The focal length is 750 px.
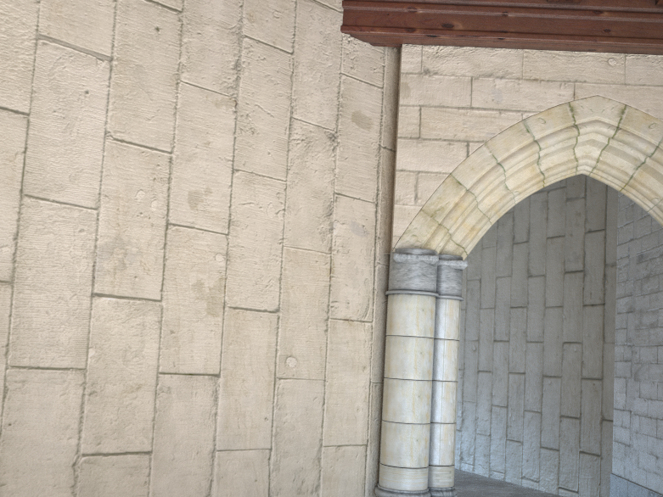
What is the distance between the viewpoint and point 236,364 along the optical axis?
3.59 meters

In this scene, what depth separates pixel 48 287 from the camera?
3.04 metres

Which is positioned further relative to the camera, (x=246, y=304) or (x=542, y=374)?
(x=542, y=374)

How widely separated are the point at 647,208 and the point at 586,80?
82cm

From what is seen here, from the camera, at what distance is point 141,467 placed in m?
3.23

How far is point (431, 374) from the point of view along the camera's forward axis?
4075 millimetres

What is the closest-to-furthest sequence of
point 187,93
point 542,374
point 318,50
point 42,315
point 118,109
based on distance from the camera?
point 42,315
point 118,109
point 187,93
point 318,50
point 542,374

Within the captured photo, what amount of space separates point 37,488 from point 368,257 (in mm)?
2087

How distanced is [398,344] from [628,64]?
204 cm

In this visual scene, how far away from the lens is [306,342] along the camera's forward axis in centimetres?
389

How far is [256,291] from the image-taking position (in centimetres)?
371

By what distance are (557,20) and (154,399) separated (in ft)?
9.60

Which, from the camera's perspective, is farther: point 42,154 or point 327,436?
point 327,436

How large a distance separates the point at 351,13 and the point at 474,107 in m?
0.86

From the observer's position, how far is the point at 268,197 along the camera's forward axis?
12.5 feet

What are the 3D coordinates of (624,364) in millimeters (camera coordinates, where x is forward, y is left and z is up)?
(6300, -2457, -974)

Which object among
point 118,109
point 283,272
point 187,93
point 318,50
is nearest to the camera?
point 118,109

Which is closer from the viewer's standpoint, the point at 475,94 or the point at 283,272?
the point at 283,272

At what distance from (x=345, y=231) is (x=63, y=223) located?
1.56 metres

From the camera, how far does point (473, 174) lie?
166 inches

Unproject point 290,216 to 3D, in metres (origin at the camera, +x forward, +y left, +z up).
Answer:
(3.88, 0.21, 0.16)

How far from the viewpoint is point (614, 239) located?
22.0 feet

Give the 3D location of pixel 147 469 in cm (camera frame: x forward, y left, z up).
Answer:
(325, 81, -97)
